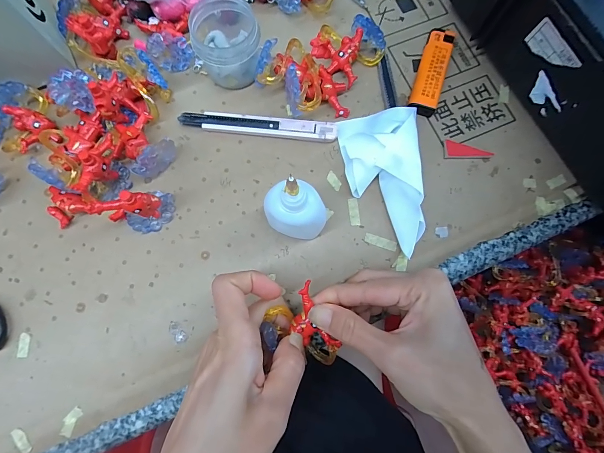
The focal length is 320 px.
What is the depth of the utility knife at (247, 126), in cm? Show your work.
Opposite edges: (178, 117), (336, 132)
Real size across the view ≈ 13.4 cm
Apparent size = √((336 − 178)² + (132 − 117)²) = 159 px
Distance from the camera = focal length × real size / apparent size = 320 × 13.4 / 159 = 27.0 cm
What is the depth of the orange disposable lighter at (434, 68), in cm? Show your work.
Opposite edges: (445, 29), (420, 115)
Real size across the view ≈ 7.8 cm
Apparent size = √((445 − 420)² + (115 − 29)²) = 90 px
Distance from the camera = focal length × real size / apparent size = 320 × 7.8 / 90 = 27.7 cm
